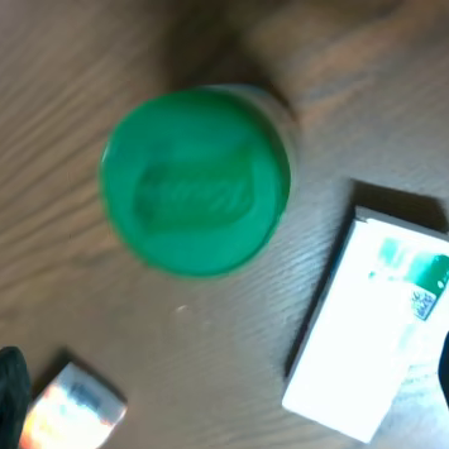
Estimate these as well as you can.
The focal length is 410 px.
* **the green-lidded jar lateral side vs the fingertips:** left
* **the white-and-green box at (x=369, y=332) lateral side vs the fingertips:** right
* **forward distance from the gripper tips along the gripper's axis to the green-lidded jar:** 0.057 m
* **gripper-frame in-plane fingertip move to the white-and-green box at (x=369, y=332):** right by 0.073 m; down by 0.064 m
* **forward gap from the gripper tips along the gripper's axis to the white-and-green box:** 0.096 m
